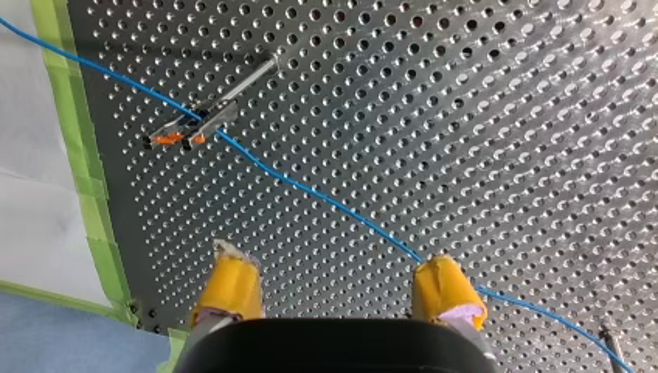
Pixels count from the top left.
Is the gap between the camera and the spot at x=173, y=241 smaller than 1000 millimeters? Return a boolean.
true

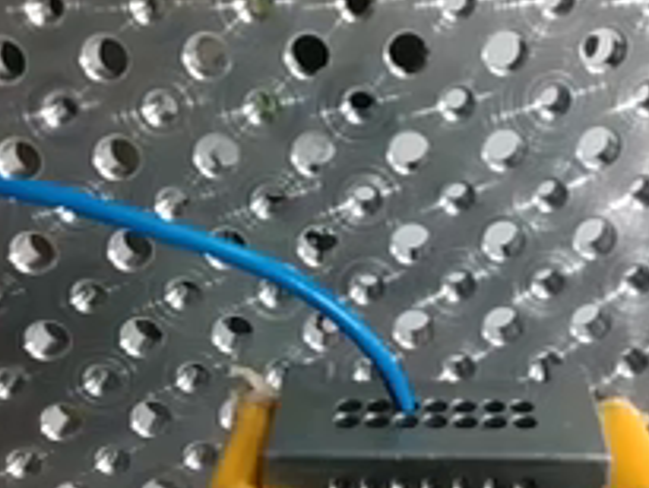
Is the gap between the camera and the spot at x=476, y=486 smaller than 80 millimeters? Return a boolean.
false

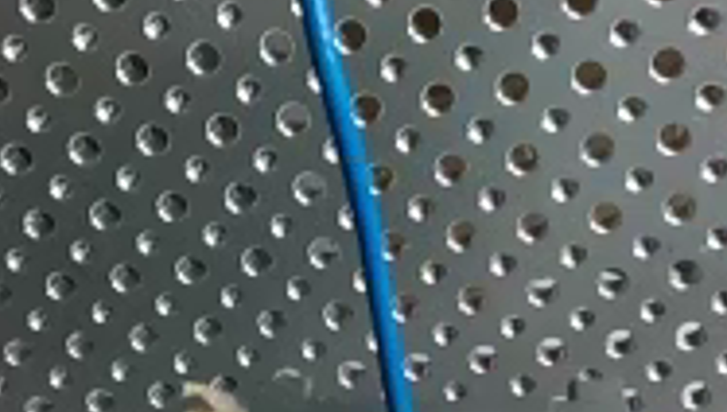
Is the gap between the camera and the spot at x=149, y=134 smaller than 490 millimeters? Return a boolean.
true

